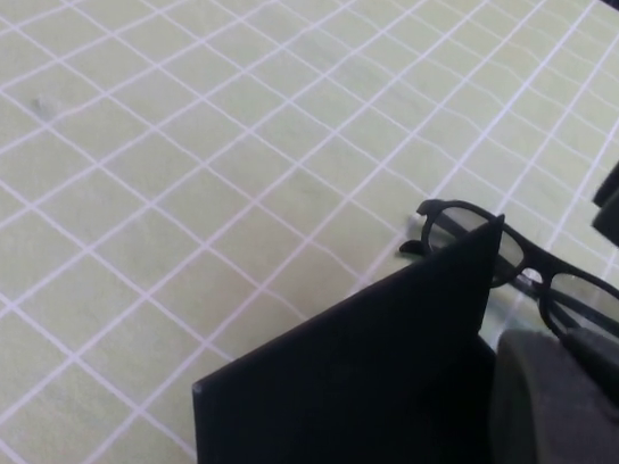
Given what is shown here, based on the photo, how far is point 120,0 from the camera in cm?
49.3

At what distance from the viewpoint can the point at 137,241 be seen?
35.9 centimetres

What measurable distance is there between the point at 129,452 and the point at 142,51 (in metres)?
0.278

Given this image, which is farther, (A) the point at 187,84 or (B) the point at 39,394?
(A) the point at 187,84

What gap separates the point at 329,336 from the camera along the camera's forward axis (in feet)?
0.826

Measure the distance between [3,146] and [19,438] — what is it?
0.170 meters

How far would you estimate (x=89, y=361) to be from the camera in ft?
1.015

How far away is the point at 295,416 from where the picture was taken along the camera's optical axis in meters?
0.259

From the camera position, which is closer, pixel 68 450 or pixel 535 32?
pixel 68 450

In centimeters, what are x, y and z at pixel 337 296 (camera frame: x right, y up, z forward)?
(1.5, -3.5, 37.4)

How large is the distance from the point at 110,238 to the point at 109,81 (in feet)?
0.423

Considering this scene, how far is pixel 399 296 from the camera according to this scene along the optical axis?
0.273 meters

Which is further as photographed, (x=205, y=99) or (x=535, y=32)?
(x=535, y=32)

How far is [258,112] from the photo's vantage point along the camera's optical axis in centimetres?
45.5

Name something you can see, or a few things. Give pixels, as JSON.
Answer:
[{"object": "lid", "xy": [363, 387]}, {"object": "glasses", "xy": [568, 289]}]

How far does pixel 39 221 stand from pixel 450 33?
0.393m

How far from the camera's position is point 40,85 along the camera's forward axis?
0.414m

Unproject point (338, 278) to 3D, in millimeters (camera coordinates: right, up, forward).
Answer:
(16, -26, 383)
